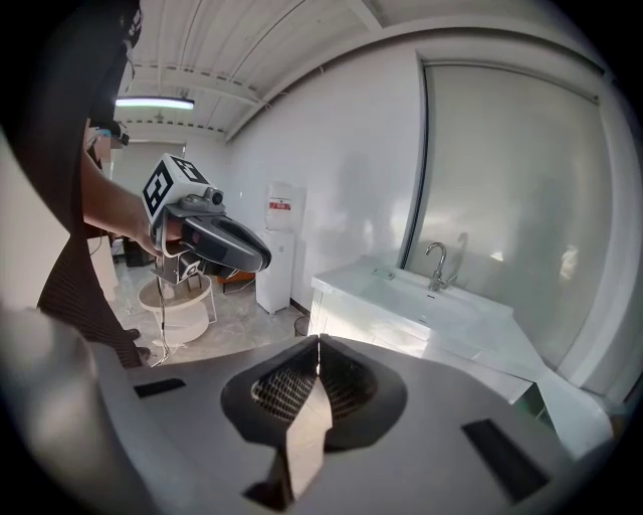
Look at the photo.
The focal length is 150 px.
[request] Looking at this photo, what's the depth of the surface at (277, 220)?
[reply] 1.364 m
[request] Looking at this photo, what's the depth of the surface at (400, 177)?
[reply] 0.768 m
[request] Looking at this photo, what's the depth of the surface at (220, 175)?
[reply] 3.015 m
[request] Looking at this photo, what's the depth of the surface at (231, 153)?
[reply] 2.754 m
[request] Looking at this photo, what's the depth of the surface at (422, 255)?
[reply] 0.858 m
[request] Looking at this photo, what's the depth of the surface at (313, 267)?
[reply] 1.351 m
